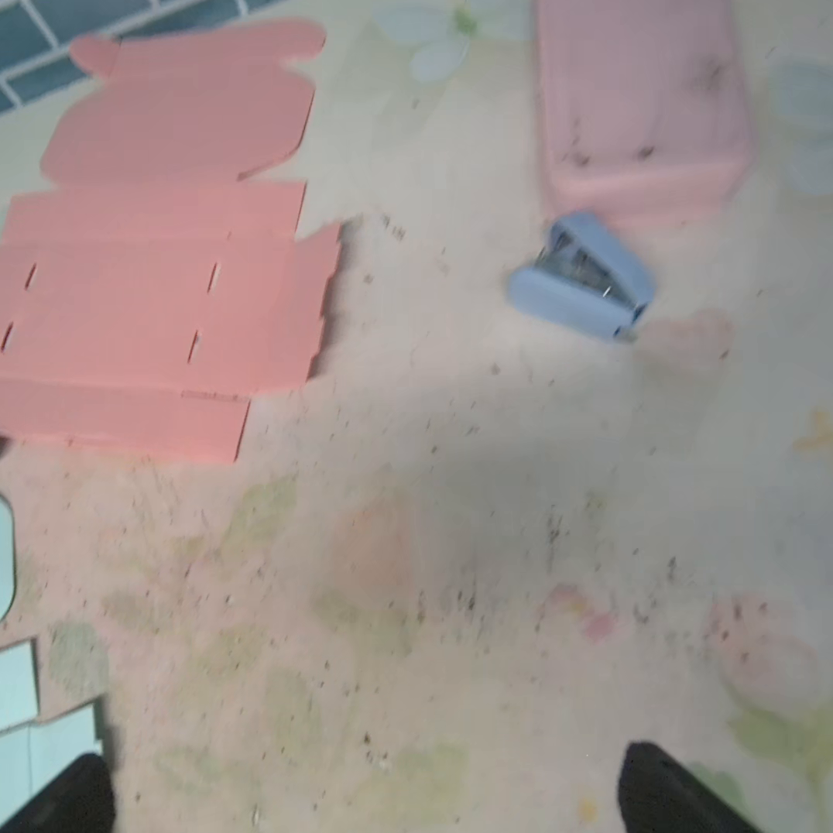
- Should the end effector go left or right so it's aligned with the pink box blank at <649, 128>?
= right
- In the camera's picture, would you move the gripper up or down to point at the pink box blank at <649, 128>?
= up
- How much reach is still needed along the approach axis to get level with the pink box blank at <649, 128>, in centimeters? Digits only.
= 22.8
